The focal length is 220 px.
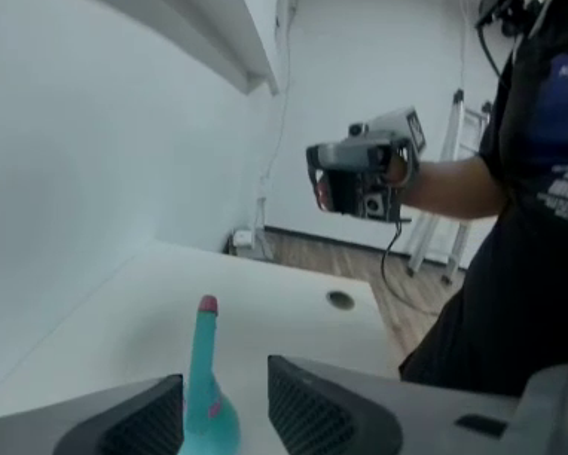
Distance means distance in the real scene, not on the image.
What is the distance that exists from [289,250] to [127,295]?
79.00 inches

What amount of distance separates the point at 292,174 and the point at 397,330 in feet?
5.446

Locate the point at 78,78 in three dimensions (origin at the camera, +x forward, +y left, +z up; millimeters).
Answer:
(232, 307, 257)

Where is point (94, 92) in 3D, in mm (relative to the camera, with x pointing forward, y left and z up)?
(276, 310, 250)

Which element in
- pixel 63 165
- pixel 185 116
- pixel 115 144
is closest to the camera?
pixel 63 165

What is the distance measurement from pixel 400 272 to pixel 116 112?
254.8cm

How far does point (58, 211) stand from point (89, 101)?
0.201m

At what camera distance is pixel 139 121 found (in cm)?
42.2

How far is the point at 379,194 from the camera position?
299mm

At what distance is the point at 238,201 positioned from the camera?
1.745m

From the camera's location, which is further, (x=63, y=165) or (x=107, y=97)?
(x=107, y=97)

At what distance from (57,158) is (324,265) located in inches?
85.00

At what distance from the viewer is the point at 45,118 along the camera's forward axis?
0.193 meters

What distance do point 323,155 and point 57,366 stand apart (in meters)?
0.471

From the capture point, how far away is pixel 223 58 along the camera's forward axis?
2.915 feet

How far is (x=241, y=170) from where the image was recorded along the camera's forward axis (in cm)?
165.4

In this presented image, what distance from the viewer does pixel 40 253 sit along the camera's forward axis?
21.4 centimetres

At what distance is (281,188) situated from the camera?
2359 millimetres

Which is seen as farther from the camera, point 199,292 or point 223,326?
point 199,292

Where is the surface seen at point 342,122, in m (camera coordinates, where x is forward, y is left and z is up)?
(2.132, -0.585, 0.997)

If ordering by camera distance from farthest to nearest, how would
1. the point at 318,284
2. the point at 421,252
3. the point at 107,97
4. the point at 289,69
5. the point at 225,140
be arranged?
the point at 421,252
the point at 289,69
the point at 225,140
the point at 318,284
the point at 107,97

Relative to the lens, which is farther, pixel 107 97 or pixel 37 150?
pixel 107 97

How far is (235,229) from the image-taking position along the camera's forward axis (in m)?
1.811
